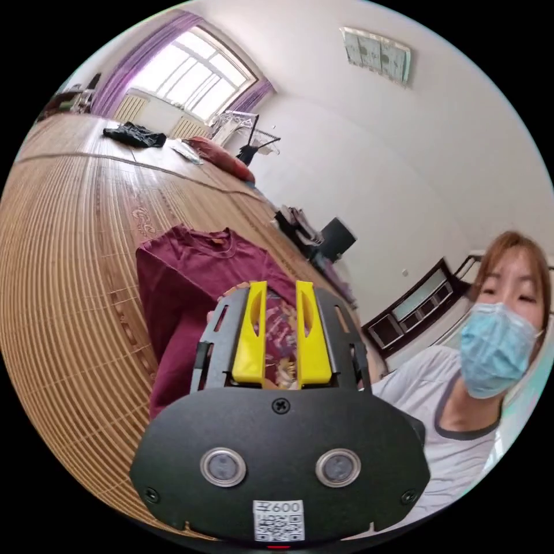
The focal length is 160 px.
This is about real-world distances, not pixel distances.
From pixel 273,374 to pixel 296,184 it is 4.23 m.
In the depth comparison of pixel 273,374 and pixel 386,279, the closer one is pixel 273,374.
Seen from the camera, pixel 260,153 lies further off than pixel 208,231 by about 2.63 m.
From where the picture was taken, pixel 281,366 is about 0.42 m away.
The camera is separated from pixel 340,169 by 3.20 m.
A string stretched from pixel 208,231 to pixel 281,366 would measure 0.55 m.
As far as I can tell, pixel 296,184 is 3.64 m from the camera.
